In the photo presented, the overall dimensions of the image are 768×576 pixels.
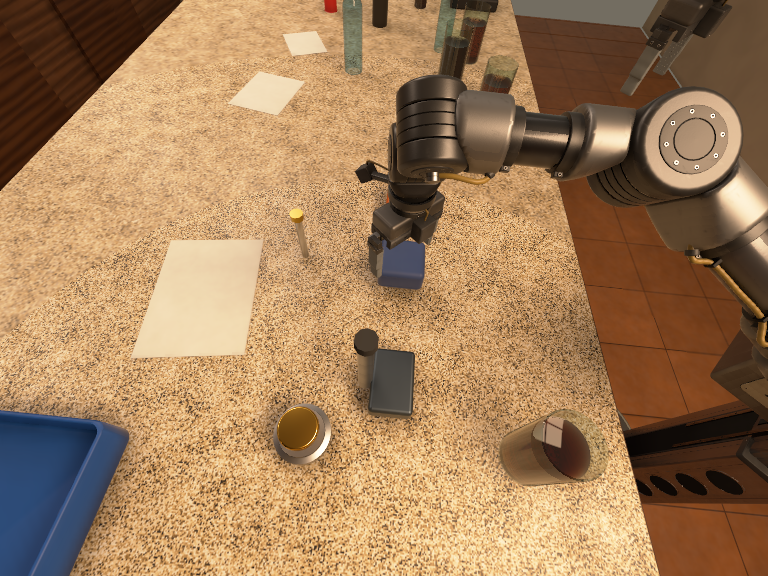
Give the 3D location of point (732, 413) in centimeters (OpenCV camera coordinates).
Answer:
(82.8, 29.8, 82.1)

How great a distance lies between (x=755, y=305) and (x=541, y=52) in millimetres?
4102

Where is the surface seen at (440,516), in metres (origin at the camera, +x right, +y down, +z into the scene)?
(0.094, 0.380, 0.575)

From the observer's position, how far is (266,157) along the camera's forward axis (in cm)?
101.9

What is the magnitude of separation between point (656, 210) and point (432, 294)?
1.536ft

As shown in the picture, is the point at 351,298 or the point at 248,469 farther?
the point at 351,298

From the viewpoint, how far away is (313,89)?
121.9cm

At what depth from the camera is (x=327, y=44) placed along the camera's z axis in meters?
1.39

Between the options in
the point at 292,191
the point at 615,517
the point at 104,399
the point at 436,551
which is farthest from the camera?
the point at 292,191

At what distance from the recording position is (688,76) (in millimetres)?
3201

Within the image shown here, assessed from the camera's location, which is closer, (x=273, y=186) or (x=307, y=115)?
(x=273, y=186)

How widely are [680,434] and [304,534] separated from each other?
3.268ft

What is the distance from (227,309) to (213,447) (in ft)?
0.91

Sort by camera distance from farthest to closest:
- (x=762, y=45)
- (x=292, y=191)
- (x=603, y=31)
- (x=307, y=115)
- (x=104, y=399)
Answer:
1. (x=603, y=31)
2. (x=762, y=45)
3. (x=307, y=115)
4. (x=292, y=191)
5. (x=104, y=399)

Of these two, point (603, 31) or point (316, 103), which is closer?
point (316, 103)

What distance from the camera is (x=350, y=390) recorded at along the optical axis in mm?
676

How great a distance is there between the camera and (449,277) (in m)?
0.83

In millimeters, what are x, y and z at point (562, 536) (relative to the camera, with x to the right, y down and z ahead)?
(294, 409, 569)

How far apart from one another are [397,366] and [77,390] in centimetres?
60.3

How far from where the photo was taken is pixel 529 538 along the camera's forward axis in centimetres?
56.6

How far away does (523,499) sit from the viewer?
594mm

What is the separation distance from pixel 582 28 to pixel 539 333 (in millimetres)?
4652

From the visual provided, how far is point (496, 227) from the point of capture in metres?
0.92
